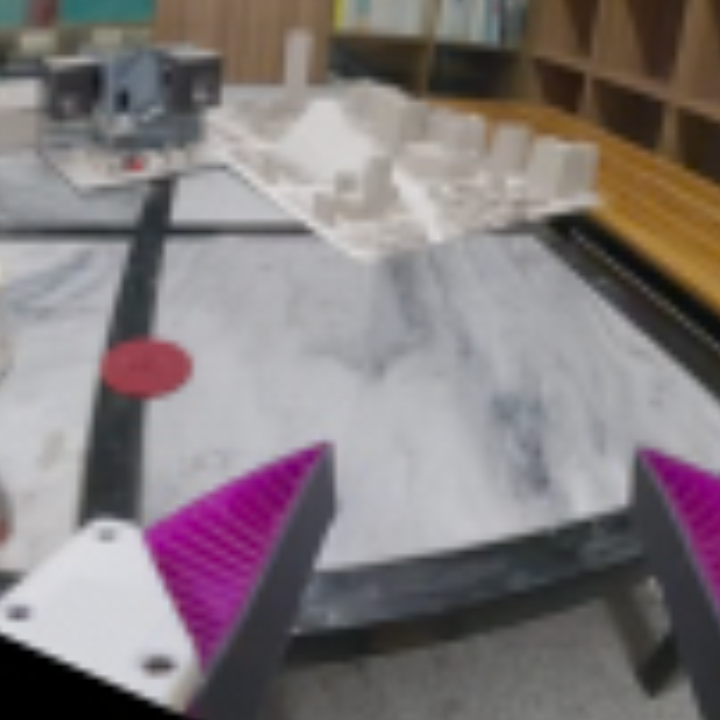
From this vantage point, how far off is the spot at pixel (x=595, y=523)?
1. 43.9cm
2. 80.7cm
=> 1
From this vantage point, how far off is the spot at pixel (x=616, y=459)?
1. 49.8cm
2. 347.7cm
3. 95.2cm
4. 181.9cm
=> 1
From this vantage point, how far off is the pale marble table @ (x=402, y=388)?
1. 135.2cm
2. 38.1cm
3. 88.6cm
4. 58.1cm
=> 4
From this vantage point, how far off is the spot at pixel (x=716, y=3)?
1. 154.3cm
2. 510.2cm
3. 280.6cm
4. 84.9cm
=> 1
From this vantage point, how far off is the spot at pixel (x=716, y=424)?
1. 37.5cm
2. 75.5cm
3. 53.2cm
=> 3
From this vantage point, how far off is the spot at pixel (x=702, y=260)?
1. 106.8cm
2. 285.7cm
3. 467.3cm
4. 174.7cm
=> 1
